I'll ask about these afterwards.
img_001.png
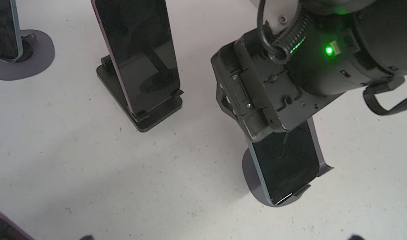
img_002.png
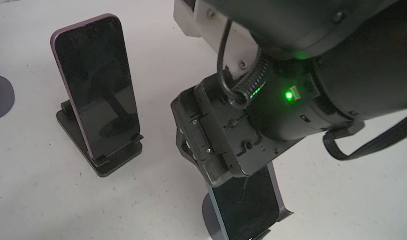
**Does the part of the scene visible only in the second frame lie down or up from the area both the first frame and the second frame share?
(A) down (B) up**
B

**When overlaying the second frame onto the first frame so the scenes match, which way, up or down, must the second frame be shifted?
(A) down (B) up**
B

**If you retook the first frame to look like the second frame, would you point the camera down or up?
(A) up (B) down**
A

